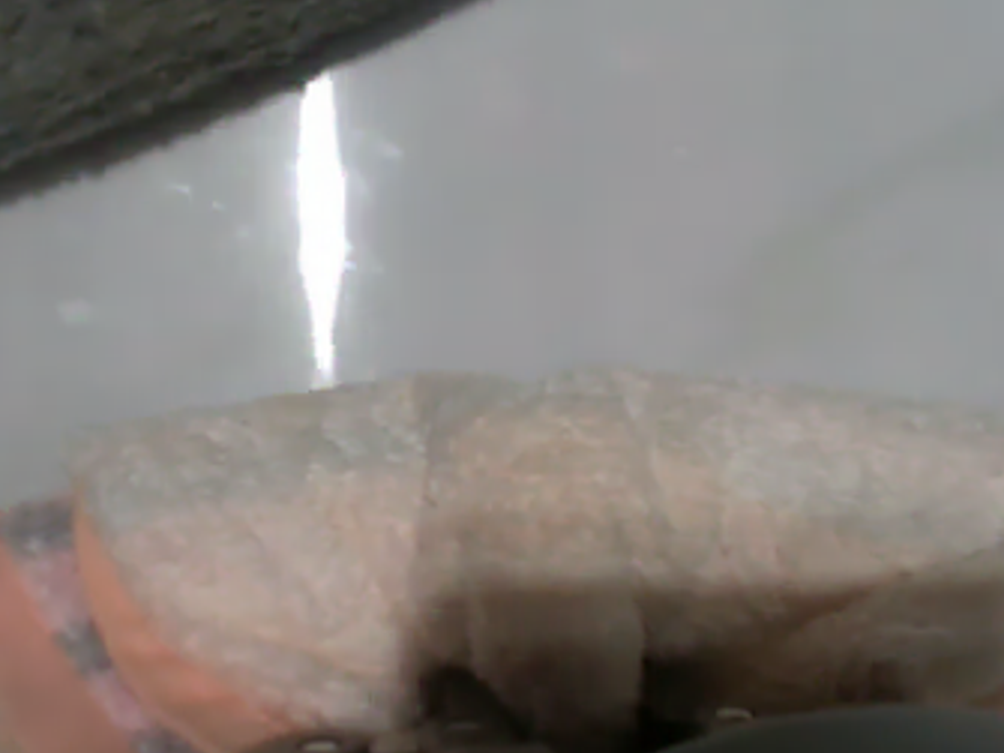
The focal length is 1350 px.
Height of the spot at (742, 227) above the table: 0 mm.
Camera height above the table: 241 mm.
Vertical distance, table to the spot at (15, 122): 23 mm.
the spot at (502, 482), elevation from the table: 83 mm.
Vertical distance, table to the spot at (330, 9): 21 mm.
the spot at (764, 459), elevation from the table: 84 mm.
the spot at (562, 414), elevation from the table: 80 mm.
